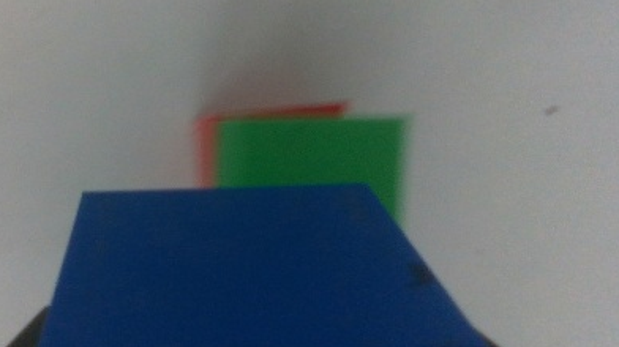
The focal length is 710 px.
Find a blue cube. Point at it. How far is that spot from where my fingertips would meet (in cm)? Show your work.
Where the fingertips would meet: pixel (248, 345), depth ≈ 11.9 cm
Blue cube: pixel (256, 313), depth ≈ 10.4 cm
Ahead = object depth - fingertip depth = 10.4 - 11.9 = -1.5 cm
Right of the fingertips ≈ 0.1 cm
Down from the fingertips ≈ -0.8 cm
Straight-line distance = √(ahead² + right² + down²) = √((-1.5)² + 0.1² + (-0.8)²) = 1.7 cm
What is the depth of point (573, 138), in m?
0.300
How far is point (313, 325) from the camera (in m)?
0.101
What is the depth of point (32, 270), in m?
0.286
